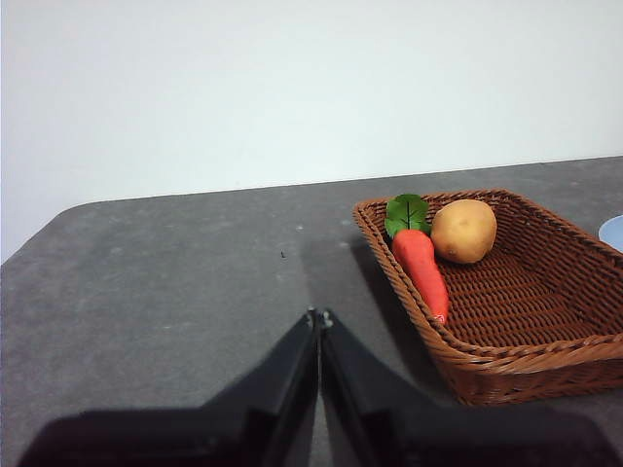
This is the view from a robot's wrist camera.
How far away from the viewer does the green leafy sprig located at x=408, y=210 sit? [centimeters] Depth: 48.4 cm.
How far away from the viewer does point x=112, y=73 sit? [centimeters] Depth: 67.9 cm.
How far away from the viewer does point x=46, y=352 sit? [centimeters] Depth: 37.9 cm.
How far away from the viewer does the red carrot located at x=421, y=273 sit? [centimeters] Depth: 39.3 cm.
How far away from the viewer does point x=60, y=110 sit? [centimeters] Depth: 68.9 cm.
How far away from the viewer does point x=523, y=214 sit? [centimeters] Depth: 47.8 cm.
